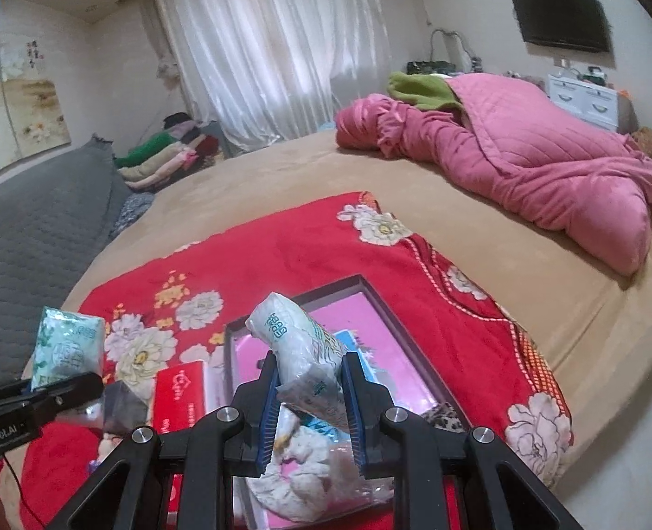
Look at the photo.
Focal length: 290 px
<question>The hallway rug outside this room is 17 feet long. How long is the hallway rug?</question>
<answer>The hallway rug is 17 feet long.</answer>
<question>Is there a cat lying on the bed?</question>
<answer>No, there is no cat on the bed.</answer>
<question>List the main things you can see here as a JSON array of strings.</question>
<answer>["black gripper", "white packet with green print", "dark-rimmed tray", "red floral cloth", "red packet", "bed with beige cover", "pink quilted bedding", "grey quilted headboard", "folded clothes", "curtain", "white drawers", "wall-mounted screen", "wall picture"]</answer>
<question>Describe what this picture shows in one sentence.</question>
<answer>A black two-fingered gripper holds a small white packet with green print above a tray of items on a red floral cloth, which is spread over a bed in a bedroom.</answer>
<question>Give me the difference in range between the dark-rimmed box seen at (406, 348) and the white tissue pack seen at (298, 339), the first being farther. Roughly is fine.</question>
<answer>My estimate is 0.23m.</answer>
